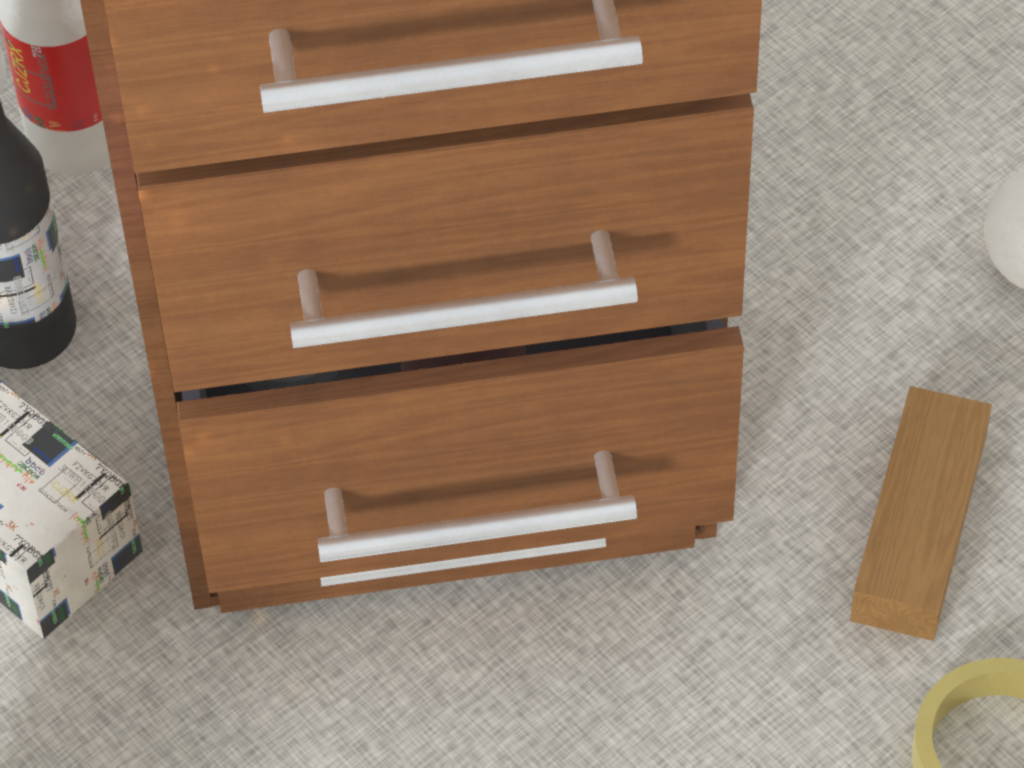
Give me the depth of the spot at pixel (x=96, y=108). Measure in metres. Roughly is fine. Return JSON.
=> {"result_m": 2.0}
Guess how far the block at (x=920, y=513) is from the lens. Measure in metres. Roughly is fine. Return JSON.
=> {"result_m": 1.8}
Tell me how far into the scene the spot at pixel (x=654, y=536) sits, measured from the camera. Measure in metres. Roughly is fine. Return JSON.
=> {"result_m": 1.8}
